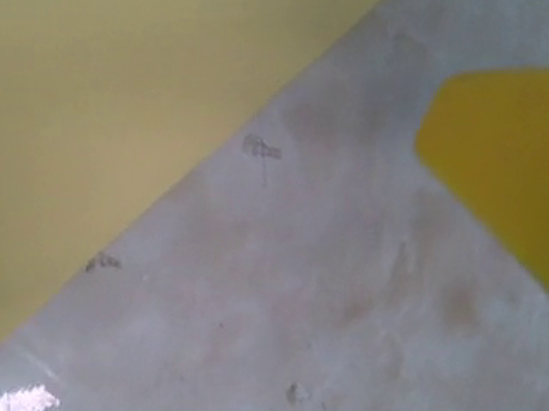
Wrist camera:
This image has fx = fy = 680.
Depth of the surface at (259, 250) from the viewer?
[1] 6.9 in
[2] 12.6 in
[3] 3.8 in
[1] 6.9 in

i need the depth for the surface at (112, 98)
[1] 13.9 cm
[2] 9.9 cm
[1] 13.9 cm

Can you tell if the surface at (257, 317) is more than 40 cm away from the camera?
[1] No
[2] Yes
[1] No

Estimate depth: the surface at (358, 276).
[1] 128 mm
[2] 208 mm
[2] 208 mm

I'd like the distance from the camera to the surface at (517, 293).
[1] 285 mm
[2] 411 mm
[1] 285 mm

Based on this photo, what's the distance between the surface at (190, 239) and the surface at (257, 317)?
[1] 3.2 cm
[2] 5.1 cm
[1] 3.2 cm

